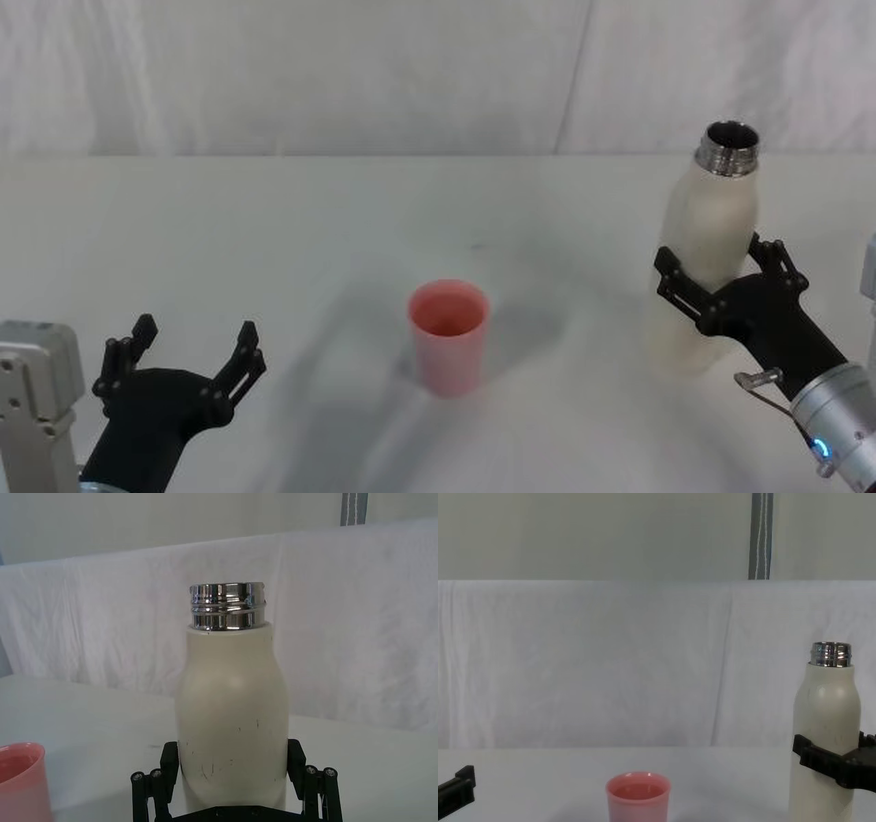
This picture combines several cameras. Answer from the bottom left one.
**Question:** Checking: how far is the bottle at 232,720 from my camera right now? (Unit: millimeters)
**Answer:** 127 millimeters

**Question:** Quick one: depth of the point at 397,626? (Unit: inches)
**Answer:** 16.8 inches

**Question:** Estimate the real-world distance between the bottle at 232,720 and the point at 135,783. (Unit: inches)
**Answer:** 2.5 inches

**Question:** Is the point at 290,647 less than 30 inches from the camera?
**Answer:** Yes

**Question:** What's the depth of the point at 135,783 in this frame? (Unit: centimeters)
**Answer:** 14.2 centimeters

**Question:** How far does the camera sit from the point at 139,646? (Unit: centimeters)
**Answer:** 65.3 centimeters

